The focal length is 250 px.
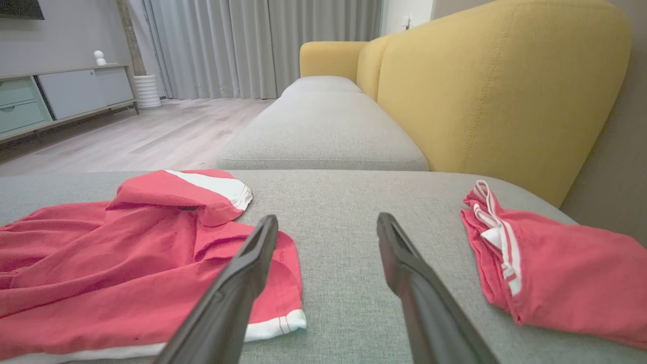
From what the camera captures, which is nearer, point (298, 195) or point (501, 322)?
point (501, 322)

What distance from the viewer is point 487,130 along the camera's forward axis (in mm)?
514

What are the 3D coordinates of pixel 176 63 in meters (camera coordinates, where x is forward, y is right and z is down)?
(3.281, -1.981, -1.868)

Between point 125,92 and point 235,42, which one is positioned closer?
point 125,92

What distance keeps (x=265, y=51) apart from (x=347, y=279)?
3731mm

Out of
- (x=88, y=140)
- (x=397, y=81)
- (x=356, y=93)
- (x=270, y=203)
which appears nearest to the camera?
(x=270, y=203)

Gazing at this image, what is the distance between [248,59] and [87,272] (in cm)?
375.0

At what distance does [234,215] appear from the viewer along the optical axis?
277 millimetres

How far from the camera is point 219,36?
10.319 ft

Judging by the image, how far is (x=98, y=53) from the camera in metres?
2.280

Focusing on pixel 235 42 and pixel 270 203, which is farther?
pixel 235 42

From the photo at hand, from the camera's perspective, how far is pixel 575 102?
1.531 feet

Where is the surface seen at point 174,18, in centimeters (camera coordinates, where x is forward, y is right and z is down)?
(302.5, -188.3, -231.1)

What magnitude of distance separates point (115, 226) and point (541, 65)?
26.86 inches

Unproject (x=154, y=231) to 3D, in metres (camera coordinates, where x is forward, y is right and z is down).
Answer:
(0.233, -0.160, 0.027)

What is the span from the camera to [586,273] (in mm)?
196

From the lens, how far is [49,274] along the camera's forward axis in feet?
0.567

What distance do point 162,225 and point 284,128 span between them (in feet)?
1.715

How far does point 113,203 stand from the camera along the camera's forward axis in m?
0.234

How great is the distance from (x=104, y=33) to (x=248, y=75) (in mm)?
1554

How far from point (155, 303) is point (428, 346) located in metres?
0.198

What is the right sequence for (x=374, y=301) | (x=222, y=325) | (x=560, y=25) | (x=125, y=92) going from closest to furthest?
(x=222, y=325), (x=374, y=301), (x=560, y=25), (x=125, y=92)

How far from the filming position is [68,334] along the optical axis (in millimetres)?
149
